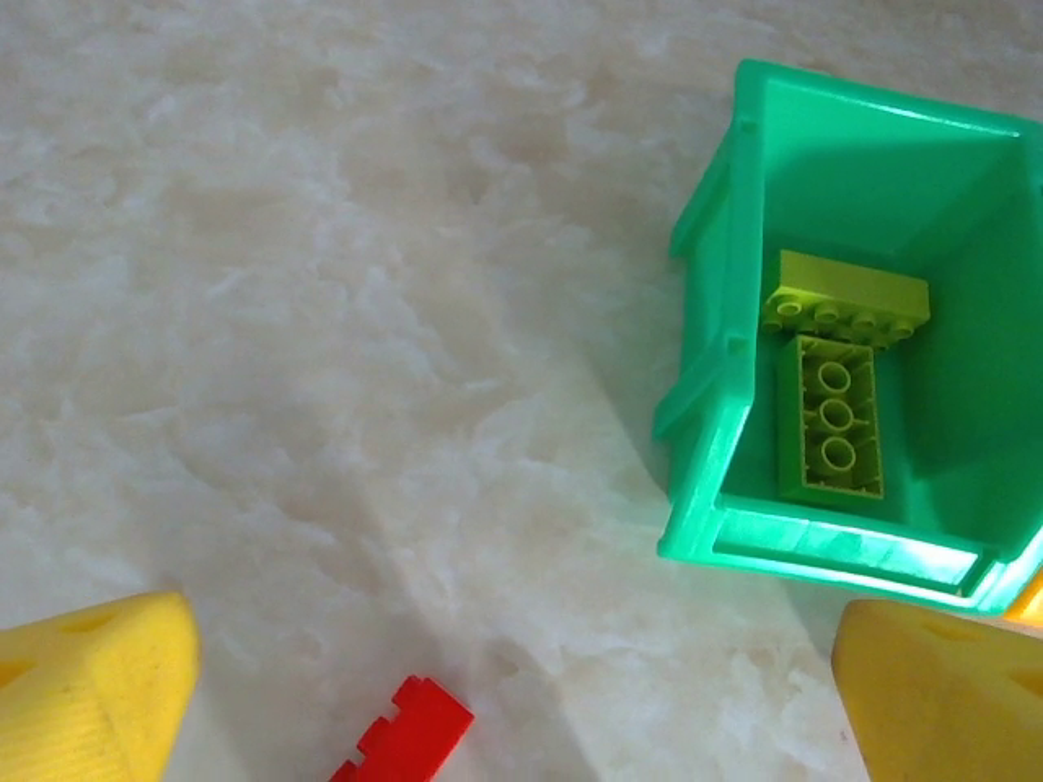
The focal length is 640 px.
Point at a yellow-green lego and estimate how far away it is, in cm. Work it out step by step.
Location: (844, 302)
Opposite edges: (774, 290), (922, 322)
Span in the image = sqrt((922 - 774)^2 + (322 - 290)^2) = 151 px
Physical span ≈ 6.3 cm
Distance from the camera = focal length * physical span / span in the image = 640 * 6.3 / 151 = 26.7 cm
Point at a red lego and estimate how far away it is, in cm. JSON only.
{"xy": [408, 748], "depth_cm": 18.7}
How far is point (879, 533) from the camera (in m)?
0.210
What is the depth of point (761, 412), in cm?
27.0
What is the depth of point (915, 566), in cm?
21.5
